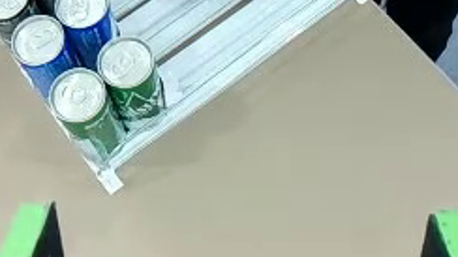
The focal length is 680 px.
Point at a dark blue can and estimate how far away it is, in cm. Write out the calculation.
Location: (83, 4)
Endpoints: (65, 34), (109, 12)
Size in the image = sqrt((109 - 65)^2 + (34 - 12)^2) = 49 px
Real size: about 4.7 cm
Depth = focal length * real size / size in the image = 680 * 4.7 / 49 = 65.2 cm
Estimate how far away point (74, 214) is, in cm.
68.4
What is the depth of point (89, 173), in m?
0.70
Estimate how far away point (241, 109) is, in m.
0.73
